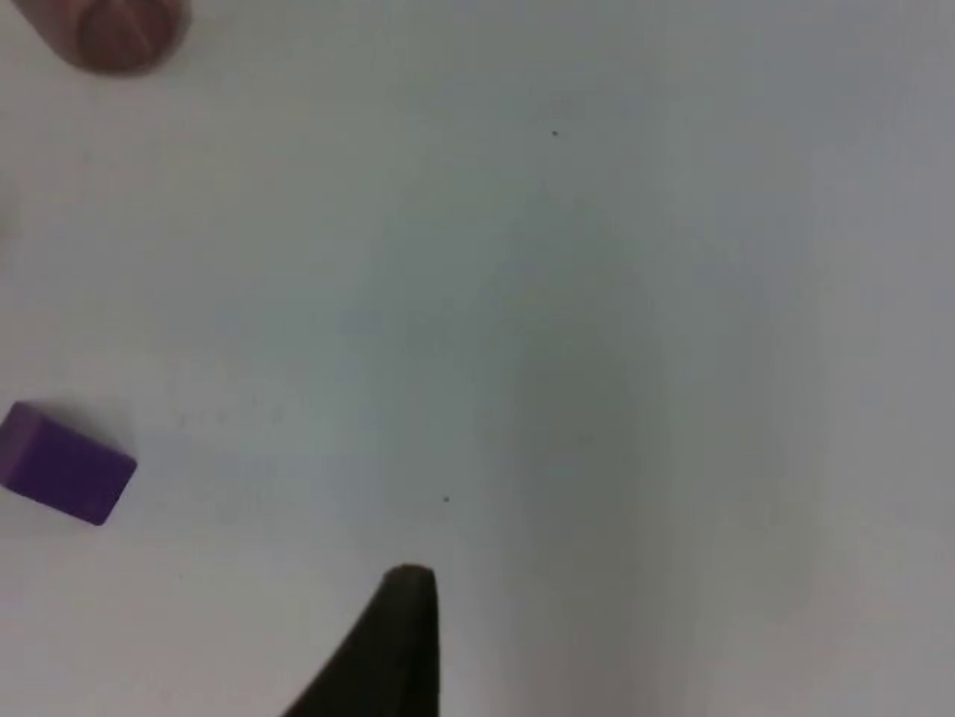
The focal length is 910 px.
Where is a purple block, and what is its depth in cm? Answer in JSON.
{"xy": [51, 463], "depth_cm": 34.6}
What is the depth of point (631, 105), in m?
0.417
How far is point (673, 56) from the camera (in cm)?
42.3
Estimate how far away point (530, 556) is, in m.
0.364
